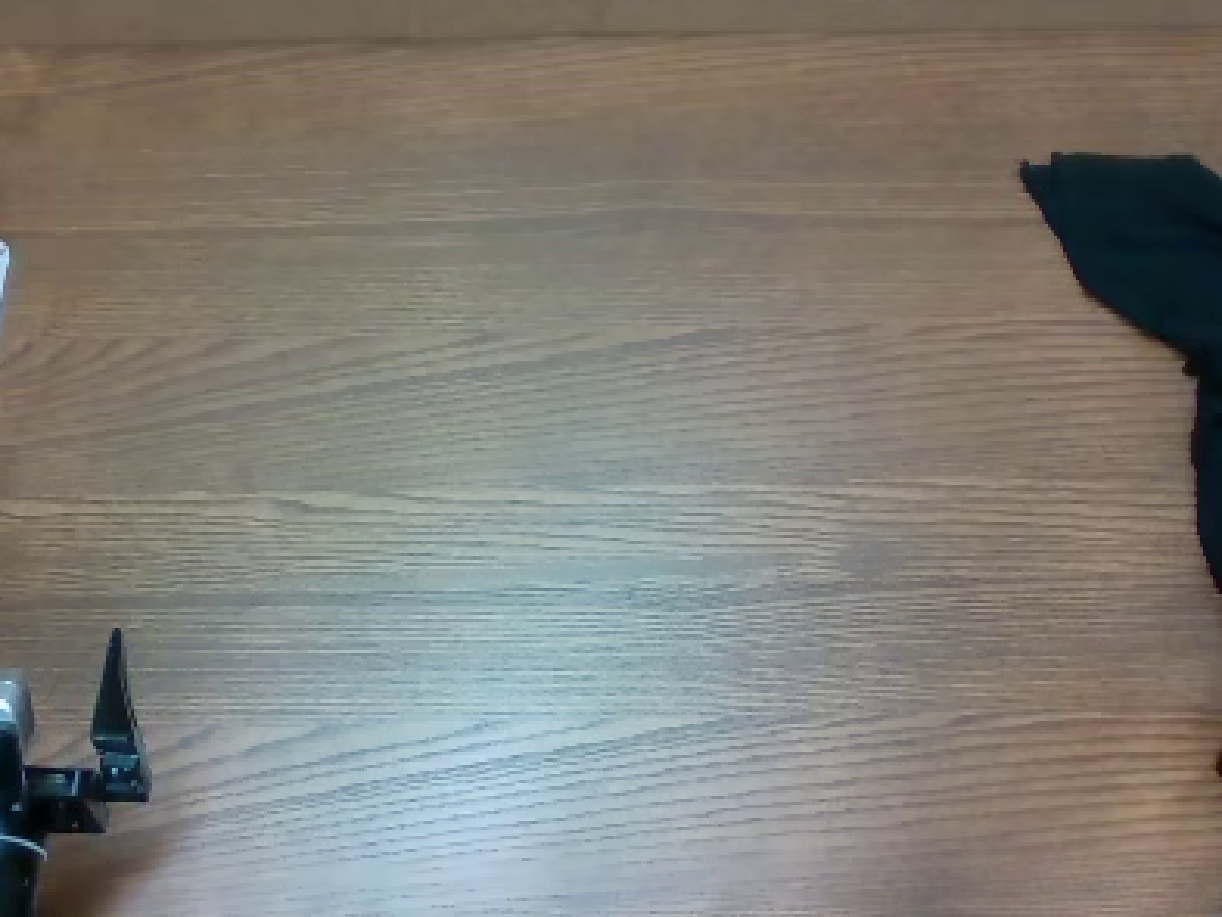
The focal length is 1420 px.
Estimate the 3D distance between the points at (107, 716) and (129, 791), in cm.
5.7
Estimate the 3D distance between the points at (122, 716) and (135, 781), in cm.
4.3
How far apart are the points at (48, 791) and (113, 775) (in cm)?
4.4
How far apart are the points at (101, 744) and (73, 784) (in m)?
0.026
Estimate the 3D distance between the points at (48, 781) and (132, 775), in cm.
4.8
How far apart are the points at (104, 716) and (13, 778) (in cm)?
5.1
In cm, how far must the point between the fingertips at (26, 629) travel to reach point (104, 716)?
8.6
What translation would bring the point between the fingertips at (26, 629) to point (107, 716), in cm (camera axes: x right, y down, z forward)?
5.5, 3.9, -5.6
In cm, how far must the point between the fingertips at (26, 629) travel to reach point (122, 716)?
9.2
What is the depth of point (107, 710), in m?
0.704
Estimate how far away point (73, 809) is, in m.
0.703
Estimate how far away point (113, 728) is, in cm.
69.5
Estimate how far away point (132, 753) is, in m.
0.707
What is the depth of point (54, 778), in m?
0.689
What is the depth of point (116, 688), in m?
0.716
